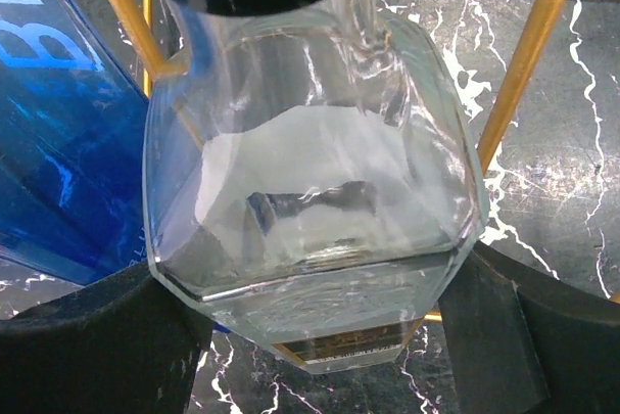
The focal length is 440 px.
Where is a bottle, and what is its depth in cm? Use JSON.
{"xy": [318, 204], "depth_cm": 8.1}
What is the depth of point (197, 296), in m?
0.088
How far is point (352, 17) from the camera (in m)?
0.069
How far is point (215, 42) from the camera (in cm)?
6.7
